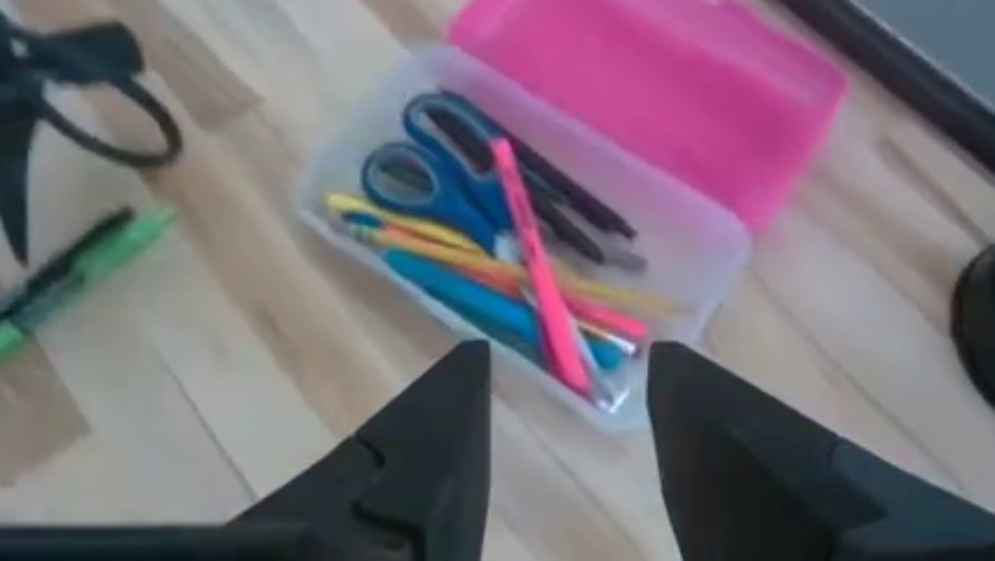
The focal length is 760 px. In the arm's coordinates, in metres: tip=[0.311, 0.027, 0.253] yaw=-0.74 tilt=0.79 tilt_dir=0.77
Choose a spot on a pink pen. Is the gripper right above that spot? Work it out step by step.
Pink pen: pixel (557, 327)
Spot straight below the gripper: (483, 523)
Error right in the picture ≈ 0.034 m
Error up in the picture ≈ 0.090 m
Picture right, in the arm's axes = (cos(yaw), sin(yaw)) = (cos(-0.74), sin(-0.74)) = (0.738, -0.674)
Picture up, in the arm's axes = (-sin(yaw), cos(yaw)) = (0.674, 0.738)
Move = error right * picture right + error up * picture up = 0.034 * (0.738, -0.674) + 0.090 * (0.674, 0.738) = (0.086, 0.044) m
Target = tip + move = (0.311, 0.027) + (0.086, 0.044) = (0.397, 0.071) m
Distance to move = sqrt(0.086^2 + 0.044^2) = 0.097 m
Lined up (within 0.02 m)? 0.097 >= 0.02, so no
